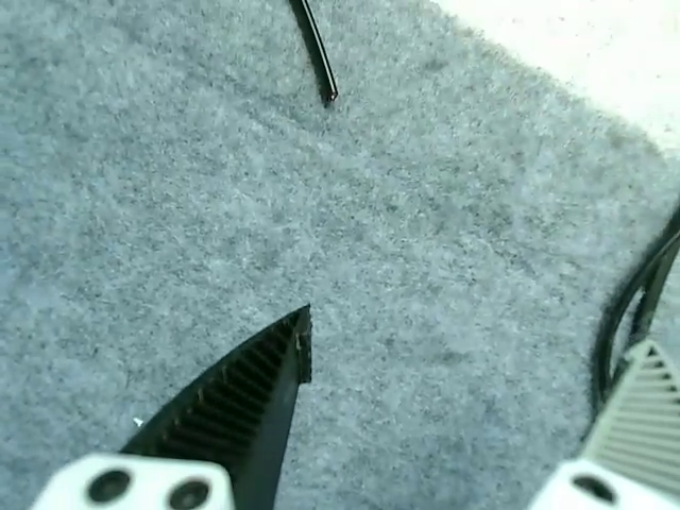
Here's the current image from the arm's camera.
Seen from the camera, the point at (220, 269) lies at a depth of 5.8 in.
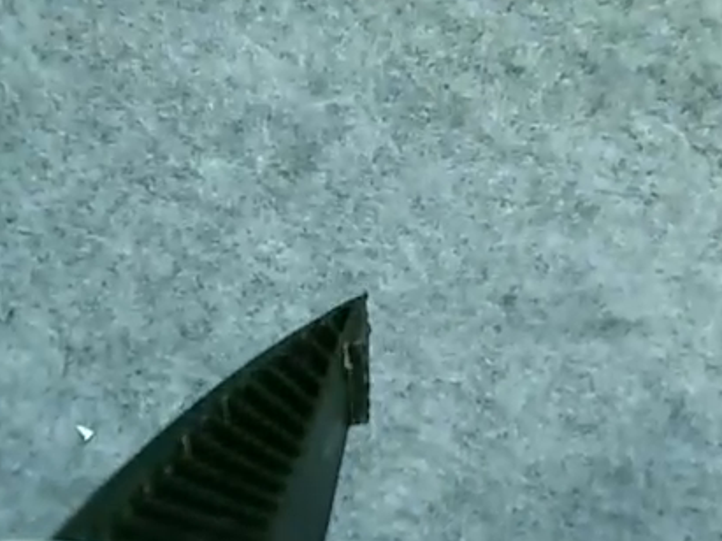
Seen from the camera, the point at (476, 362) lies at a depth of 5.8 in.
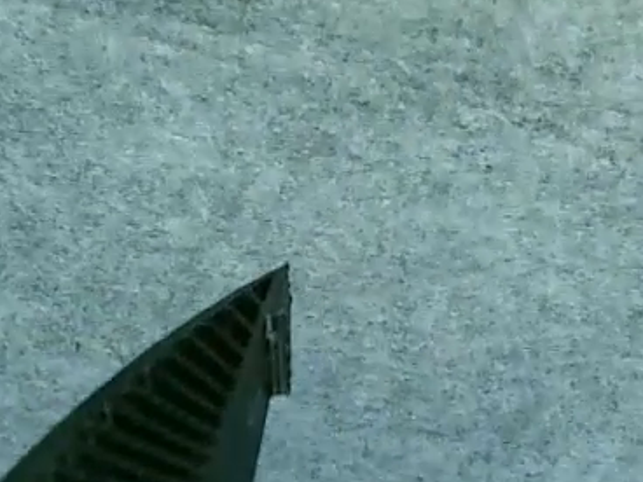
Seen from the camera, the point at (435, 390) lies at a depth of 8.5 in.
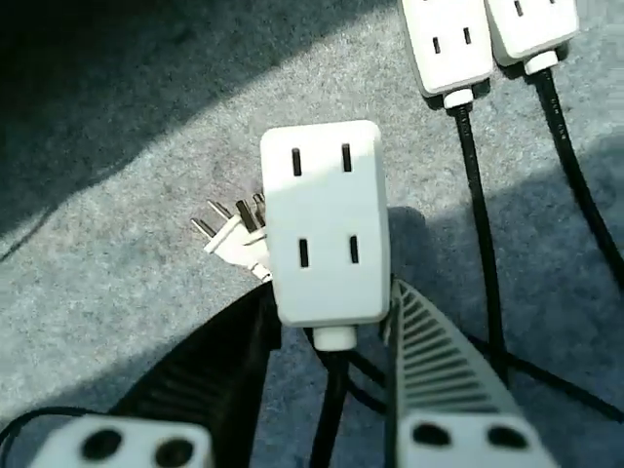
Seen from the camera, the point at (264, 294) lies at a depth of 4.9 in.
